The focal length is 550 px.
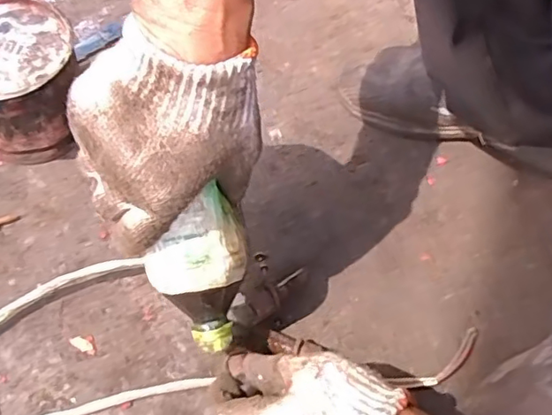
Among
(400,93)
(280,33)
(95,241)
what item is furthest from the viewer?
(280,33)

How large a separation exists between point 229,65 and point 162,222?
10.4cm

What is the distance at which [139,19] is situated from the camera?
303mm

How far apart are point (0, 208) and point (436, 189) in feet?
1.393

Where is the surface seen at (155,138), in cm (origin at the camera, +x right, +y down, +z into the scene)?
(-6.8, -3.9, 30.9)

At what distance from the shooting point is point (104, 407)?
1.448ft

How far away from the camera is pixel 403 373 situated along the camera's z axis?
471mm

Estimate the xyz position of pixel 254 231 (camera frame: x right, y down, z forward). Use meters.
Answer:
(-0.020, 0.023, 0.521)

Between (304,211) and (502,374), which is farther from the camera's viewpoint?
(304,211)

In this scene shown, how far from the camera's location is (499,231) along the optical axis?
0.543m

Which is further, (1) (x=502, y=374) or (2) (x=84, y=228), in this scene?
(2) (x=84, y=228)

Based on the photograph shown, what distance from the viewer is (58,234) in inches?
20.06

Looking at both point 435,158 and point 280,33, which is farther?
point 280,33

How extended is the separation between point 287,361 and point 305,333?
0.093 m

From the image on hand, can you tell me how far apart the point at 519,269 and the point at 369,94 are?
22.1 centimetres

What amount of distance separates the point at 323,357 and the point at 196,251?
4.48 inches

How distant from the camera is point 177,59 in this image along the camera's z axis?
29.6 centimetres

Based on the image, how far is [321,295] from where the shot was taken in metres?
0.503

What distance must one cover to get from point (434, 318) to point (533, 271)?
4.39 inches

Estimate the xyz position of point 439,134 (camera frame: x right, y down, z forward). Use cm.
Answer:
(16.7, -7.4, 57.8)

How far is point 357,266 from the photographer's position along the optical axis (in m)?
0.513

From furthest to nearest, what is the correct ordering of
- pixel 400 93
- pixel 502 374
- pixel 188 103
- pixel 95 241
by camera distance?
pixel 400 93 > pixel 95 241 > pixel 502 374 > pixel 188 103

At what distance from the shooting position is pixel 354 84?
0.579m
